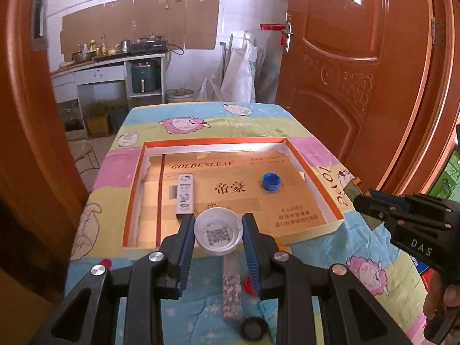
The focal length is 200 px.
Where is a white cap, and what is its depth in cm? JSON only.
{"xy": [219, 233], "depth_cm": 11.5}
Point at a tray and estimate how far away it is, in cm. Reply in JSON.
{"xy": [329, 198], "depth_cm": 27.1}
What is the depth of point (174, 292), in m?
0.066
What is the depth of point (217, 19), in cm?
161.7
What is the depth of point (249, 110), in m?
0.617
